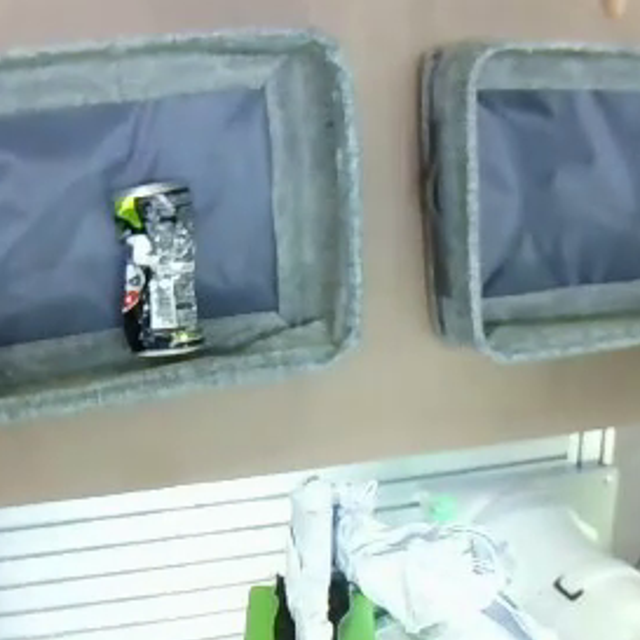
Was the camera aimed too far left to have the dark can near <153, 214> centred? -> No.
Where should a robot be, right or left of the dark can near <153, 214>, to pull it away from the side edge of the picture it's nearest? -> Right.
